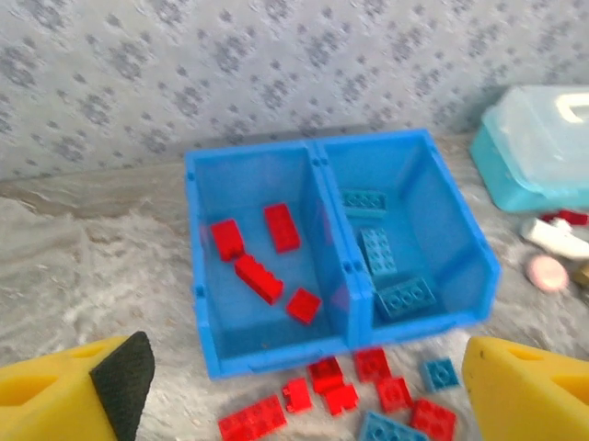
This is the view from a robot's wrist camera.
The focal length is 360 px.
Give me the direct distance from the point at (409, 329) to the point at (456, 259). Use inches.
4.1 inches

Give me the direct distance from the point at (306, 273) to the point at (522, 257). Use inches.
12.2 inches

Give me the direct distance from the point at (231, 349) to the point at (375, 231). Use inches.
9.2 inches

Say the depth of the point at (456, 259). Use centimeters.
41.8 centimeters

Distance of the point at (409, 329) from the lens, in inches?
15.0 inches

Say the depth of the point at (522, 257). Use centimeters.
50.7 centimeters

